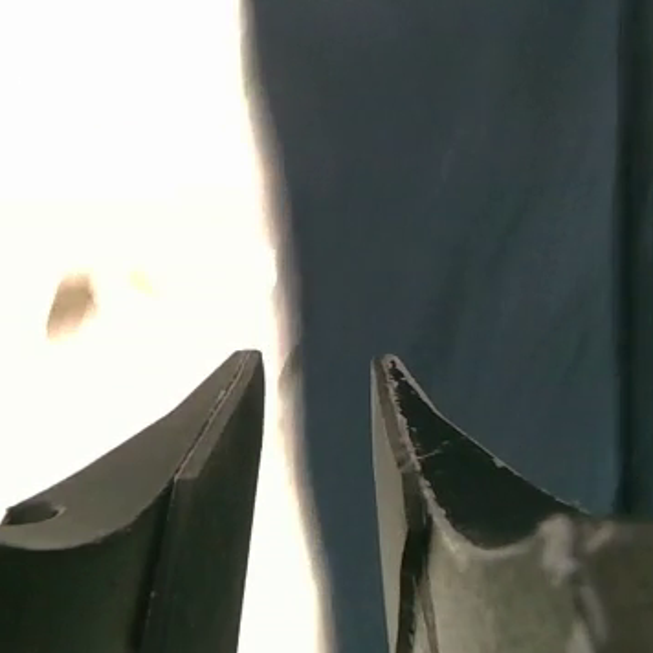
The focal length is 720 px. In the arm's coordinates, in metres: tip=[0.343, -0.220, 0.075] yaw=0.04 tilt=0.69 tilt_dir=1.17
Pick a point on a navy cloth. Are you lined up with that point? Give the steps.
Navy cloth: at (565, 154)
Where the gripper would land if lowered straight down: (250, 286)
Error right in the image ≈ 0.100 m
Error up in the image ≈ 0.035 m
Image right, in the arm's axes = (cos(yaw), sin(yaw)) = (cos(0.04), sin(0.04)) = (0.999, 0.040)
Image up, in the arm's axes = (-sin(yaw), cos(yaw)) = (-0.040, 0.999)
Move = error right × image right + error up × image up = 0.100 × (0.999, 0.040) + 0.035 × (-0.040, 0.999) = (0.099, 0.039) m
Goal = tip + move = (0.343, -0.220) + (0.099, 0.039) = (0.442, -0.181) m
Distance to move = √(0.099² + 0.039²) = 0.106 m
Lined up (within 0.02 m)? 0.106 ≥ 0.02, so no
